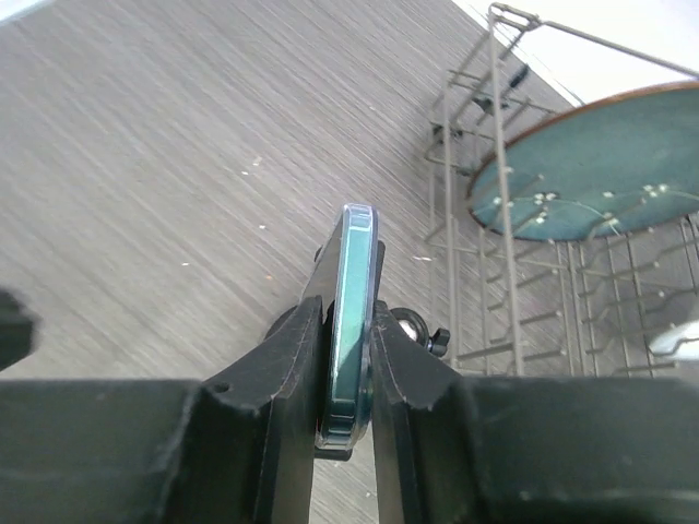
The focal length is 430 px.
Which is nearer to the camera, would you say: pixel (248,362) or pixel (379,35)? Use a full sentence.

When pixel (248,362) and pixel (379,35) are compared by distance to the camera, the closer is pixel (248,362).

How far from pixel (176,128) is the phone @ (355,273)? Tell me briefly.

Between the phone @ (355,273) and pixel (176,128), the distance is 13.4 inches.

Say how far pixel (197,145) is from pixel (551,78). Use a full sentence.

The direct distance between pixel (197,145) and pixel (551,78) works out to 18.9 inches.

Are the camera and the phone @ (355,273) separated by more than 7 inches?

no

